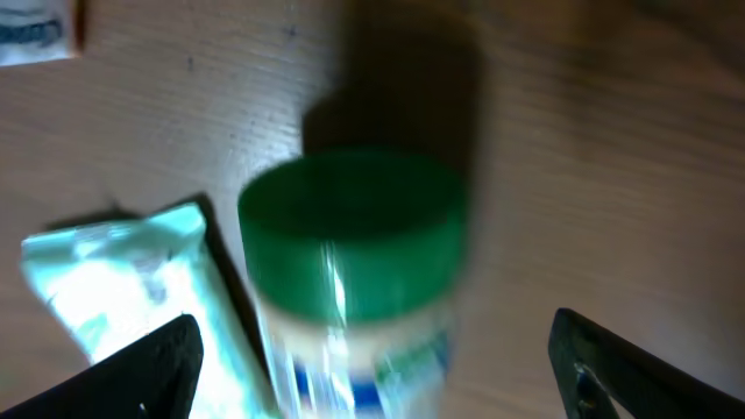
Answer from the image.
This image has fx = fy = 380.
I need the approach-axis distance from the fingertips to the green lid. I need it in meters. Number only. 0.016
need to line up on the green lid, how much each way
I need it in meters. left 0.004 / up 0.029
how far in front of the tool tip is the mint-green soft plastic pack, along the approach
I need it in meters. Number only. 0.058
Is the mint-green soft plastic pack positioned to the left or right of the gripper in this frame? left
